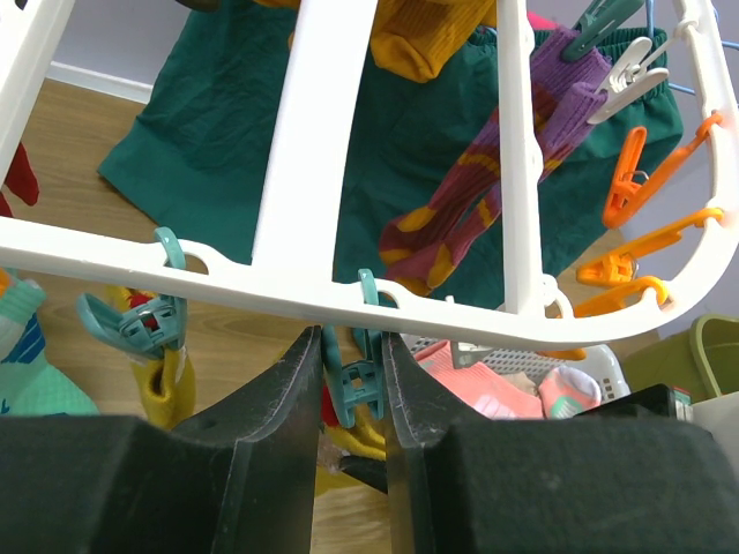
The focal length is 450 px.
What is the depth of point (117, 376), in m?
0.455
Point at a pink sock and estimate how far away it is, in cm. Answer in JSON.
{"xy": [568, 391], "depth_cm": 61.5}
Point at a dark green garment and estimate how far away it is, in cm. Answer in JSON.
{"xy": [188, 164], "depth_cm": 56.7}
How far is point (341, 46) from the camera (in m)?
0.145
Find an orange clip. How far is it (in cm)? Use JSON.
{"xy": [627, 195], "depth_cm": 27.2}
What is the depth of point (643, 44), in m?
0.276
